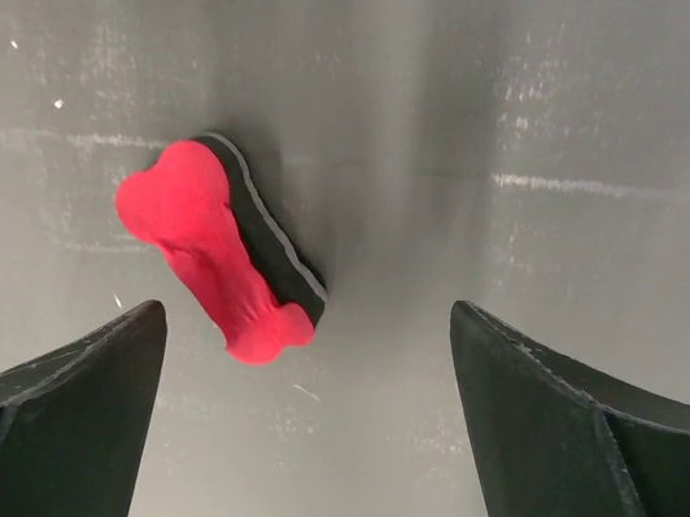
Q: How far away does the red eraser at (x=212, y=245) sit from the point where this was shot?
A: 149 millimeters
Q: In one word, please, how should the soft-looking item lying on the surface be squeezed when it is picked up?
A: Gently
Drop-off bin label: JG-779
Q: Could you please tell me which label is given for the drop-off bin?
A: The drop-off bin's label is JG-779.
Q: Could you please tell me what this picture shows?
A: A red, bone-shaped item with a black and grey layered side lies on a scuffed grey surface, with two dark gripper fingers at the bottom corners.
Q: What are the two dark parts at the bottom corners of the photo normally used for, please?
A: Gripping and picking up objects
